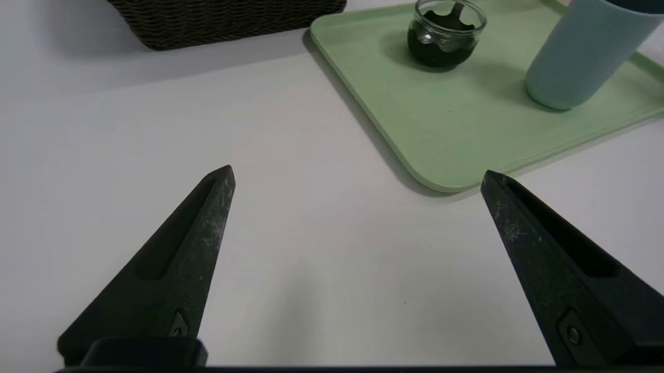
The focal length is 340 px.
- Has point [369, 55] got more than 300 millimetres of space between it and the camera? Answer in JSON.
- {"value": true}
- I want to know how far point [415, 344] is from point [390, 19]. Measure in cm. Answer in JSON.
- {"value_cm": 37.9}
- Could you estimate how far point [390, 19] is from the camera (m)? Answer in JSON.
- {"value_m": 0.421}
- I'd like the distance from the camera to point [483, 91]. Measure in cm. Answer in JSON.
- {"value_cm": 35.5}
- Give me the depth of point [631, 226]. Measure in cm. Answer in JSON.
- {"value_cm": 27.2}
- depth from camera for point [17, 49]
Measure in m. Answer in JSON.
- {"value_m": 0.334}
